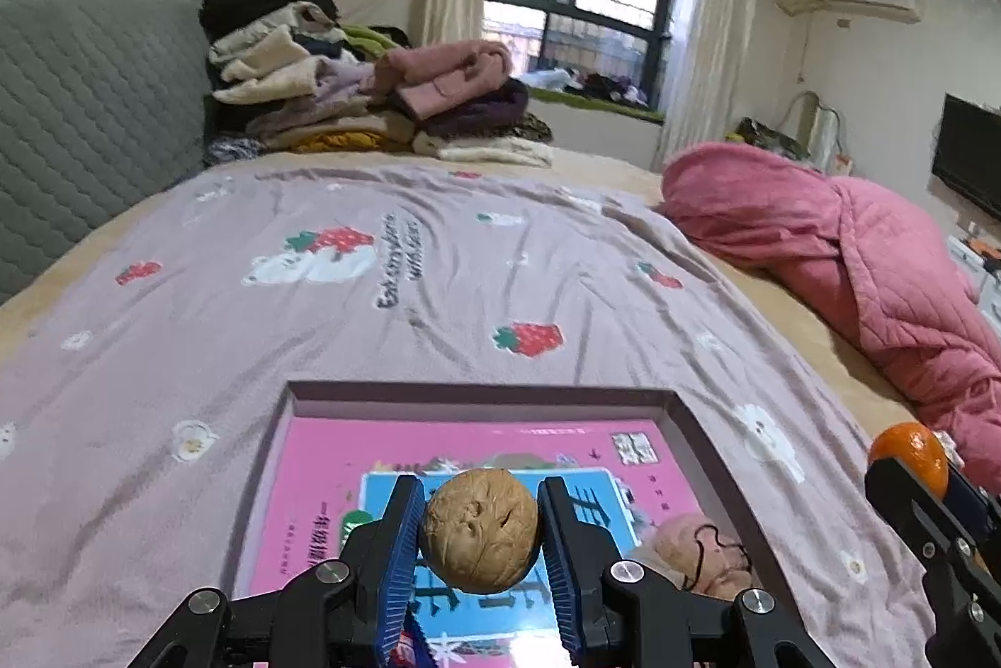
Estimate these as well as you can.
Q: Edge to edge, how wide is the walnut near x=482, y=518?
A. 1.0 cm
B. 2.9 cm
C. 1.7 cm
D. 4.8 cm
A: B
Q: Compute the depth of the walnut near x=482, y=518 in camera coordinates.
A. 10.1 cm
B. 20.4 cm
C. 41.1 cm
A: A
